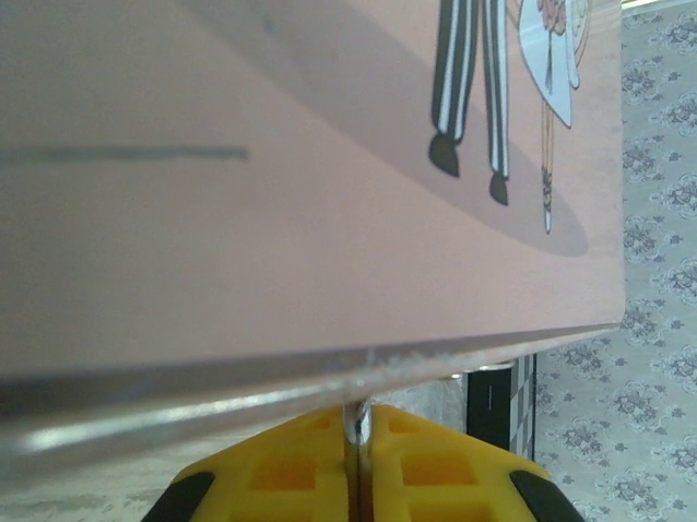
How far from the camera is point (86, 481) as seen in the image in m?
0.104

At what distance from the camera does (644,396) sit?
1.840ft

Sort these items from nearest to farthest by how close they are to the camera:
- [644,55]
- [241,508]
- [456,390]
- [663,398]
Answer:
[241,508] < [456,390] < [663,398] < [644,55]

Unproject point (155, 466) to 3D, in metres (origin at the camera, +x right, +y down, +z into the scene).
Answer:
(-0.054, 0.058, 0.120)

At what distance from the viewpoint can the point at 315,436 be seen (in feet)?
0.238

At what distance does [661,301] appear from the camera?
22.22 inches

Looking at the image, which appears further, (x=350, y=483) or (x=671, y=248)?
(x=671, y=248)

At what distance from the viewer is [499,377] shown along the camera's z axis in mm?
399

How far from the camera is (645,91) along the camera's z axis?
60.3cm

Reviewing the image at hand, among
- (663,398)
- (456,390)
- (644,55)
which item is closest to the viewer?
(456,390)

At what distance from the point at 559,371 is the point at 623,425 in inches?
3.95

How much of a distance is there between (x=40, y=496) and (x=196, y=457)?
0.043 meters

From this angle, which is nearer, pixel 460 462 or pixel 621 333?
pixel 460 462

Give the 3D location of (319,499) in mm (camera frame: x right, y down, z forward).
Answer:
(-4, 31, 56)

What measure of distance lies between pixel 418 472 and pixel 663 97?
72.7cm

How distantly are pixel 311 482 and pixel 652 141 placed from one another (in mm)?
713

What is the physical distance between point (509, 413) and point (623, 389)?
0.950ft

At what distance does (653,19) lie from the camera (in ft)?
1.989

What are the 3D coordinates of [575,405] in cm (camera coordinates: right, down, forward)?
(32.1, 20.5, 59.8)

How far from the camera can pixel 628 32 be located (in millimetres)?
621

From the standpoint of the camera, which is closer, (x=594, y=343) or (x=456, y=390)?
(x=456, y=390)

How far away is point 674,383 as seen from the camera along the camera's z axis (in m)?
0.547

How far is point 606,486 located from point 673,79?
57.0cm
